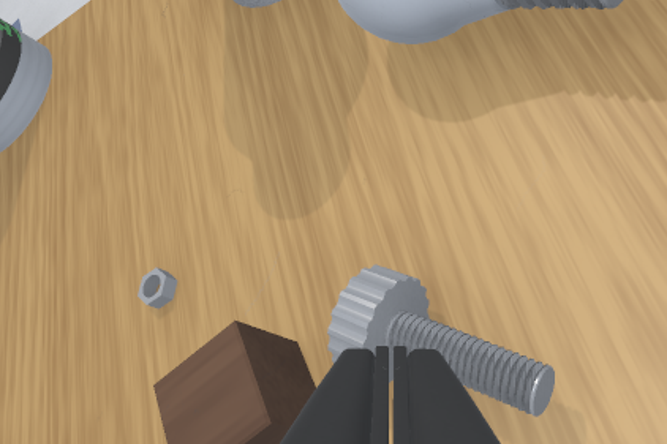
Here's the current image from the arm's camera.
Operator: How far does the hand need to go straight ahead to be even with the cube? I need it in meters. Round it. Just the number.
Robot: 0.04
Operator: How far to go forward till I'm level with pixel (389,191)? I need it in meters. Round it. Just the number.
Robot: 0.08
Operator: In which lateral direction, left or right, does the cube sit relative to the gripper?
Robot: left
